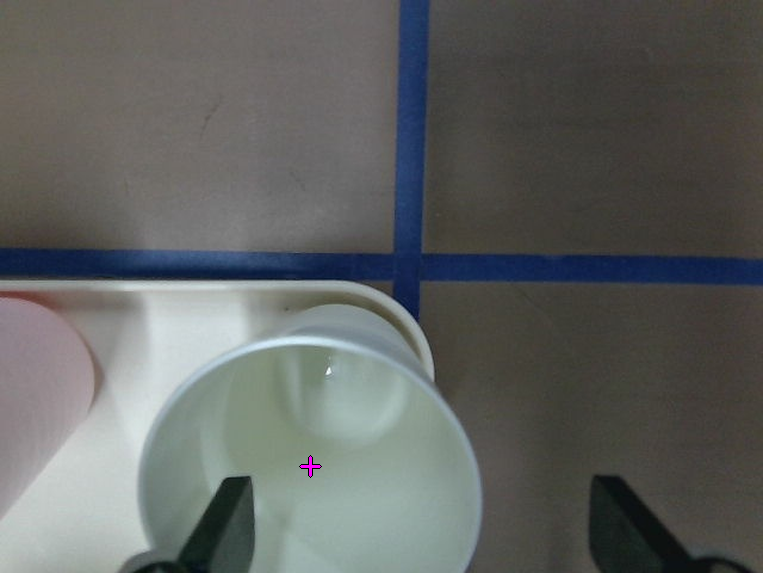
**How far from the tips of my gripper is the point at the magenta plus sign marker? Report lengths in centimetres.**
About 4.7 centimetres.

